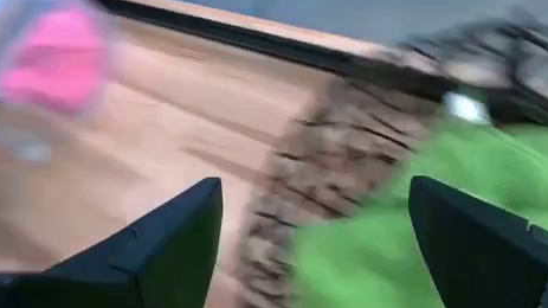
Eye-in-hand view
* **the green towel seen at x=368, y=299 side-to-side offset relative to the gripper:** right: 0.036 m
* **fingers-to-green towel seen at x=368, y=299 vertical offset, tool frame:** down: 0.111 m
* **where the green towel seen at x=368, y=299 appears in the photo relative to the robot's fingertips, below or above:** below
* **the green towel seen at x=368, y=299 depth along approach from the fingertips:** 0.072 m
